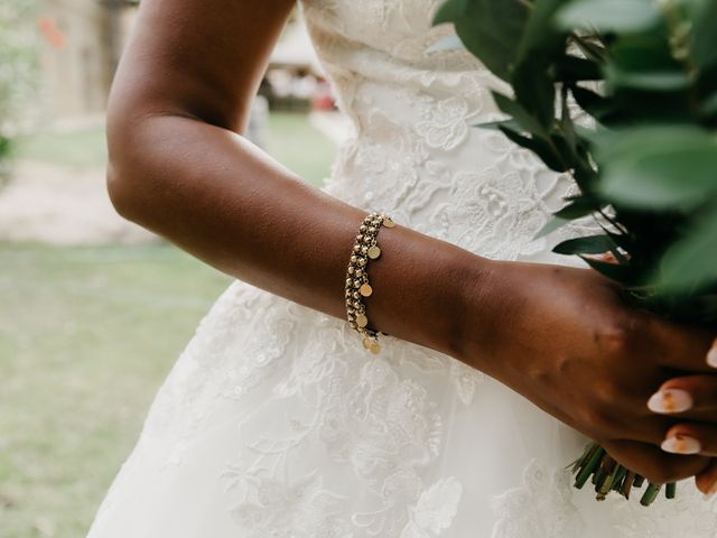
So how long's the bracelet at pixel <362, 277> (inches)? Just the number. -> 2.7
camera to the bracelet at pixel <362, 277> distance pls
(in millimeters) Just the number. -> 658
